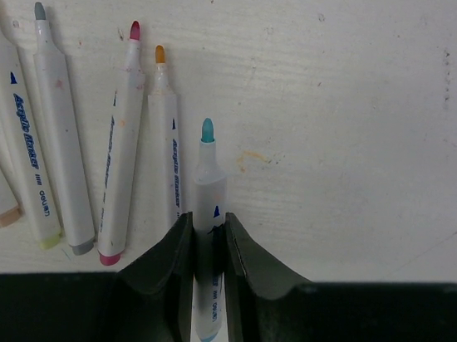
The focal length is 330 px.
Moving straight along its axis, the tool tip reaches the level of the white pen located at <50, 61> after 38 mm.
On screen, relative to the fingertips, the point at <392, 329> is lower.
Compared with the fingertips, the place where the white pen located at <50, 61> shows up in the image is higher.
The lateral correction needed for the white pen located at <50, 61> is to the left.
